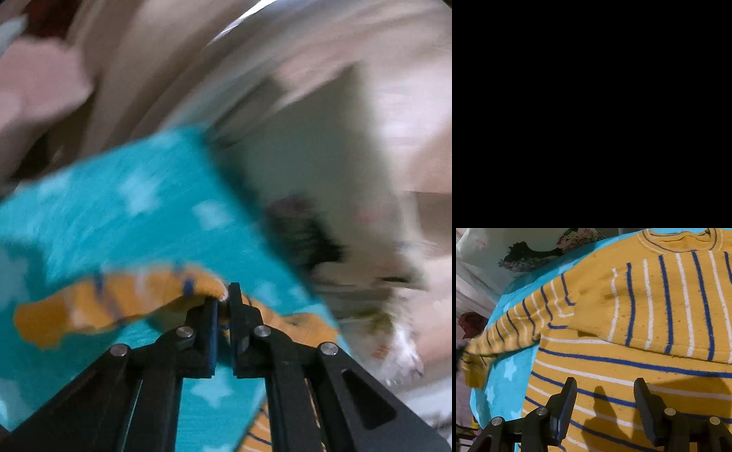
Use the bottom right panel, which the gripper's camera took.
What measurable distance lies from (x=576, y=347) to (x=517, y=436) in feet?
0.460

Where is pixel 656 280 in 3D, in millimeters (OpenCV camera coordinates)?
(66, -65, 152)

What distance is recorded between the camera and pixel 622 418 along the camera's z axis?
134mm

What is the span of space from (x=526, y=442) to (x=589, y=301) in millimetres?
174

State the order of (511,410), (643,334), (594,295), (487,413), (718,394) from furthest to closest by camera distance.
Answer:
(487,413), (511,410), (594,295), (643,334), (718,394)

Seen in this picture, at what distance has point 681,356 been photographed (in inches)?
4.94

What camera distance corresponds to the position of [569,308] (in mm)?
230

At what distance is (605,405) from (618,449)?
0.049m

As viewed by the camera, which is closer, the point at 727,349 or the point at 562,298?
the point at 727,349

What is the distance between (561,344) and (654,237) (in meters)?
0.221

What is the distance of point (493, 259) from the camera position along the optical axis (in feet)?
0.987

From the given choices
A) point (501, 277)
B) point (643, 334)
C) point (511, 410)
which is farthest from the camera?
point (501, 277)

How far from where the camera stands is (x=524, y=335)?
266 millimetres

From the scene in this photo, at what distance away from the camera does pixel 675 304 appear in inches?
5.57

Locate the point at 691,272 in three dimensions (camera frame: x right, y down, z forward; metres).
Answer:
(0.105, -0.073, 0.134)

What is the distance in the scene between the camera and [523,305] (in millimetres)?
256

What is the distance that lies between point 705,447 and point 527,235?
378mm

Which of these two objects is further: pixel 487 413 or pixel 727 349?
pixel 487 413

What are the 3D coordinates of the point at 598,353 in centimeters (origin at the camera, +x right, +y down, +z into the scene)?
(0.5, 1.5, 17.4)

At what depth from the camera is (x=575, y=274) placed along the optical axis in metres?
0.248

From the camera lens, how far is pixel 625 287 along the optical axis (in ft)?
0.552

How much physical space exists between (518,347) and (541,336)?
0.074 metres

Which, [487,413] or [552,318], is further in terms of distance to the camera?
[487,413]
